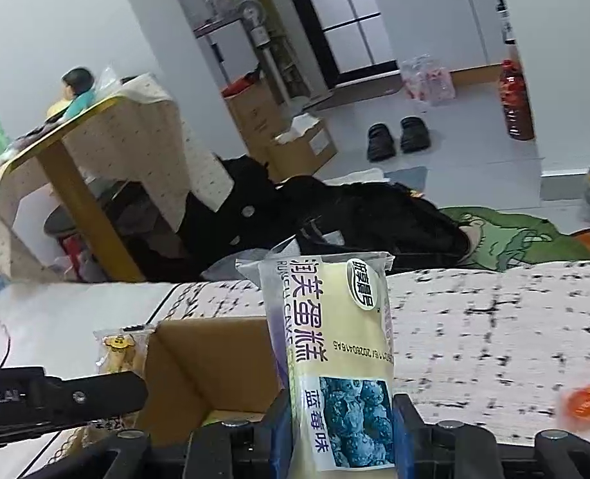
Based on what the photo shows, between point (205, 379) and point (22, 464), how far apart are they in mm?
283

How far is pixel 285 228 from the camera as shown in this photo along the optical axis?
4.847ft

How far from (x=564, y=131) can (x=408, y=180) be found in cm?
62.1

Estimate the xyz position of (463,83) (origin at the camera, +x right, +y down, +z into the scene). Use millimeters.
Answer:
(846, -825, 2277)

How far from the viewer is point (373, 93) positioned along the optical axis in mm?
2796

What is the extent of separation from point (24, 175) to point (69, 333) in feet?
2.385

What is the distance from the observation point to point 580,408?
0.740 feet

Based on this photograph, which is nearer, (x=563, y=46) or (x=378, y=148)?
(x=563, y=46)

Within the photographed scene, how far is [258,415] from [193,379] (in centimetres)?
6.1

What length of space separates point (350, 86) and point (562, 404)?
3.087m

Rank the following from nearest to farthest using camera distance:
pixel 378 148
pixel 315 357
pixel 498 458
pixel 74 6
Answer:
pixel 498 458 → pixel 315 357 → pixel 74 6 → pixel 378 148

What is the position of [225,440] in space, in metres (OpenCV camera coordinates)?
(-0.014, 0.039, 0.087)

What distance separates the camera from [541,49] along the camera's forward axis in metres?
1.033

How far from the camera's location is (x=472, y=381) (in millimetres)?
303

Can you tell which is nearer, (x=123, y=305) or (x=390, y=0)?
(x=123, y=305)

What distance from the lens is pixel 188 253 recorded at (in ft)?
5.047

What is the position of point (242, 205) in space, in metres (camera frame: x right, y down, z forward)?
(-0.167, -0.108, 1.520)

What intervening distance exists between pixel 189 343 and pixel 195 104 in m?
1.523

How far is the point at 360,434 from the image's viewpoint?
114mm

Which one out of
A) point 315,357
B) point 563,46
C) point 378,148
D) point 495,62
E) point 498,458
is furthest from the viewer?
point 495,62

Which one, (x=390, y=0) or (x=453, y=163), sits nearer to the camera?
(x=453, y=163)

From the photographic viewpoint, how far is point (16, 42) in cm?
145.5

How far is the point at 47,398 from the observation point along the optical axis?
13.4cm
